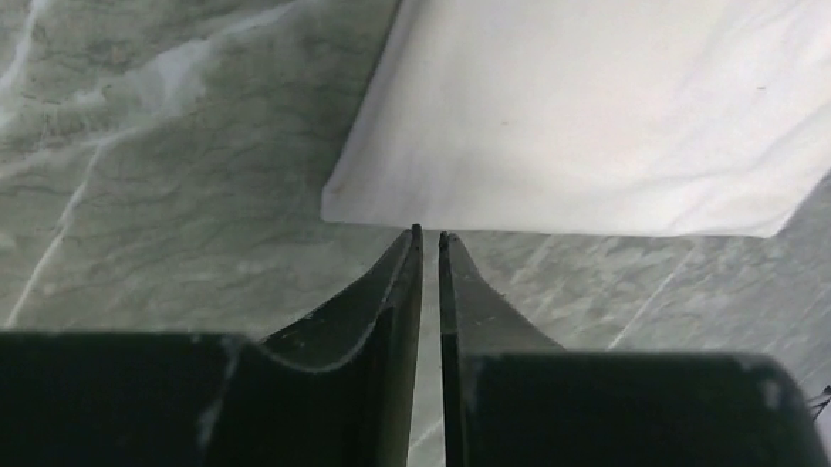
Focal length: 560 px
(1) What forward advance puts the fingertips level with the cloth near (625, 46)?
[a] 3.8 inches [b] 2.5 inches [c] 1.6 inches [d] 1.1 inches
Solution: b
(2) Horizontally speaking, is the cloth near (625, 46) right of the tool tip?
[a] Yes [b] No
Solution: a
